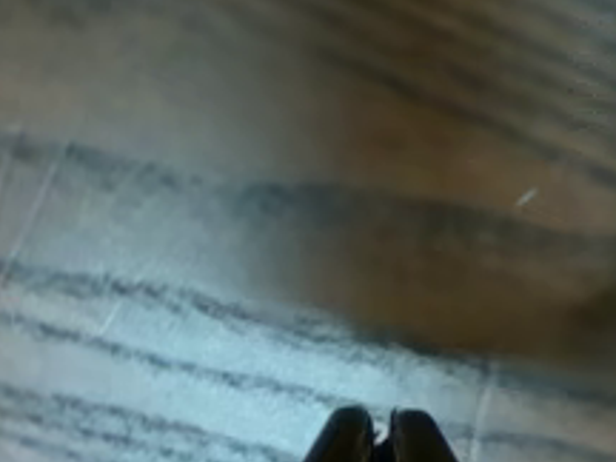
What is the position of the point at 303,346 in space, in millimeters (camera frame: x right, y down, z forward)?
(0, 14, 115)

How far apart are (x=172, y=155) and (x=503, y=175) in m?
0.04

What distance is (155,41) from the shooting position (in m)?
0.10

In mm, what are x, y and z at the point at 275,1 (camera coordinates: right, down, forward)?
(-3, -25, 99)

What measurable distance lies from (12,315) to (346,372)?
1.64 inches

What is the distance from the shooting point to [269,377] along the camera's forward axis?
0.12m

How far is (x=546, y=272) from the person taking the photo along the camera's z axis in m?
0.11

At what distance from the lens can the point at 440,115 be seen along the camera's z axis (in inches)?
3.97

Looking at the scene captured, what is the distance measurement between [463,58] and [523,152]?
13mm

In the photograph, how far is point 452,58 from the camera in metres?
0.10

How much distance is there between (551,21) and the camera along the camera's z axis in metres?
0.10

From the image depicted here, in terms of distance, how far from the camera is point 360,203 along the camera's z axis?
106 millimetres

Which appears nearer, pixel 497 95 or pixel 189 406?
pixel 497 95

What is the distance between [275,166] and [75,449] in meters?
0.05

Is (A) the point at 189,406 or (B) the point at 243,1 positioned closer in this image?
(B) the point at 243,1

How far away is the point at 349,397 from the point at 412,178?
0.097 feet

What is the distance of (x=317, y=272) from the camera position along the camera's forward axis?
0.11 metres

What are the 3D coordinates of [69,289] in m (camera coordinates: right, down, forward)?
(-0.029, 0.007, 0.116)

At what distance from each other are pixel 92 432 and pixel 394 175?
0.172 ft

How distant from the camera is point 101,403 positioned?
0.400 feet
